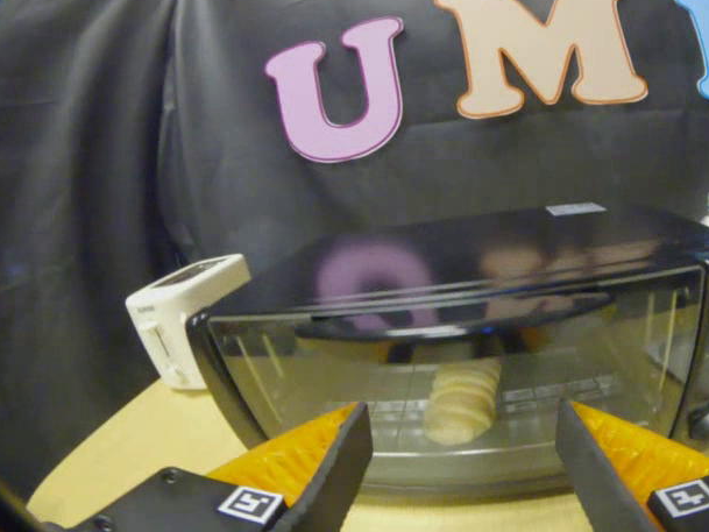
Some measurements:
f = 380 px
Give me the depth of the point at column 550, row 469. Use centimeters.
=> Depth: 18.8 cm.
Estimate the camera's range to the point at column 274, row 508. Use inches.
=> Estimated at 2.8 in.
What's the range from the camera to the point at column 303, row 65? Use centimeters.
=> Close to 67.0 cm.
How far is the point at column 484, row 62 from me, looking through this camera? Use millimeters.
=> I'd say 538 mm.
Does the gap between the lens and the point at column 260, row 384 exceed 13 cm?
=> Yes.
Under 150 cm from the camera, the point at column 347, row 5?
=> Yes.
